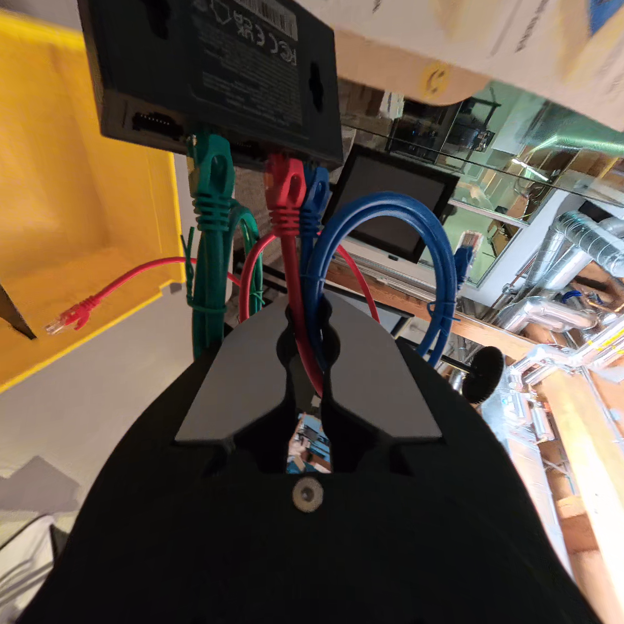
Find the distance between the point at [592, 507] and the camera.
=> ~1701 millimetres
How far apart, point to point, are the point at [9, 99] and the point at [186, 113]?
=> ~258 millimetres
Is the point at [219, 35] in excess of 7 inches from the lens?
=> nope
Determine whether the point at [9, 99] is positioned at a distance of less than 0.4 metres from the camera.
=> yep
